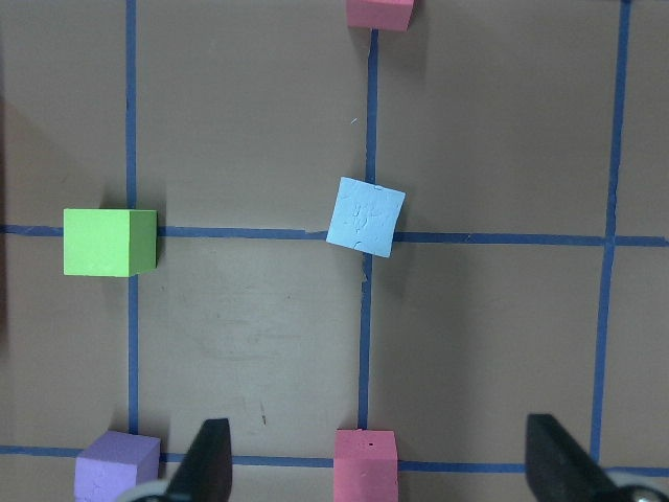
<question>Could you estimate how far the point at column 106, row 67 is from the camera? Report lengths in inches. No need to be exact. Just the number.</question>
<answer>19</answer>
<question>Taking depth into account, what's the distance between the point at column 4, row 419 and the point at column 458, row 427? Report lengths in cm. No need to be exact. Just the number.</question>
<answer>48</answer>
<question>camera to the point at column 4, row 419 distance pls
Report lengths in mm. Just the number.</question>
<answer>512</answer>
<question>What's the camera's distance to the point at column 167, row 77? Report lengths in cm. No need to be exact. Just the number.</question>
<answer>48</answer>
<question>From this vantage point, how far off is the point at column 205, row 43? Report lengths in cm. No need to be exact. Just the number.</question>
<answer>48</answer>
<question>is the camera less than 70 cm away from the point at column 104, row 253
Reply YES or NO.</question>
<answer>YES</answer>
